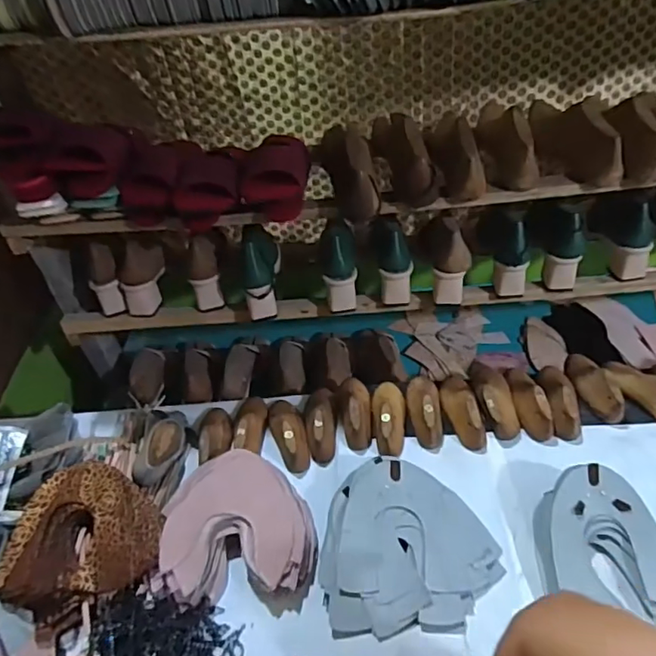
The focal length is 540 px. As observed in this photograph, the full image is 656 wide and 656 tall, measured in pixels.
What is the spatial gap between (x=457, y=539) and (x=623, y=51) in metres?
0.921

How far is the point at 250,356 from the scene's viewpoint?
1.106m

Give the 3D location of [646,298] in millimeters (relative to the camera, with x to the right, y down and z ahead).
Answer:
(721, -68, 1228)

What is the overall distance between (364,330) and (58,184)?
0.693 meters

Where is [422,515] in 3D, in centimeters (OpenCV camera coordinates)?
(12.2, 24.2, 70.0)

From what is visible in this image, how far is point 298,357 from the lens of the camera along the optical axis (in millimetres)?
1075

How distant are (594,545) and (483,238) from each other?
492 millimetres

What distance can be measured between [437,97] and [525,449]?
26.61 inches

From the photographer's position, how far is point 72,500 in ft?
2.365

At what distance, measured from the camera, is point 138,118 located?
3.459 ft

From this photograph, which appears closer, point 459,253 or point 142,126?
point 459,253

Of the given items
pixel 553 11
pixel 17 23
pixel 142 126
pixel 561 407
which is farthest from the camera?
pixel 142 126

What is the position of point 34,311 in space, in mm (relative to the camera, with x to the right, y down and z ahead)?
(-668, -37, 1235)

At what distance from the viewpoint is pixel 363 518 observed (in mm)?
703

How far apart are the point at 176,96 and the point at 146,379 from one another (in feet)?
1.806

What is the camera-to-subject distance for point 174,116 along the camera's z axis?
3.486 ft

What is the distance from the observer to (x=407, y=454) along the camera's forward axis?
813 millimetres

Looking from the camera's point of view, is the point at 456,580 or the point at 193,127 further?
the point at 193,127

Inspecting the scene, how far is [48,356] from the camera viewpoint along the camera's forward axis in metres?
1.298

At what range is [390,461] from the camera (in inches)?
29.38

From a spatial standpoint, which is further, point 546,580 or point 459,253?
point 459,253

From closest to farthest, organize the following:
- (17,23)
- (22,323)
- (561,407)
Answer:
(17,23) → (561,407) → (22,323)

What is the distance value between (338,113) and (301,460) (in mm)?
668
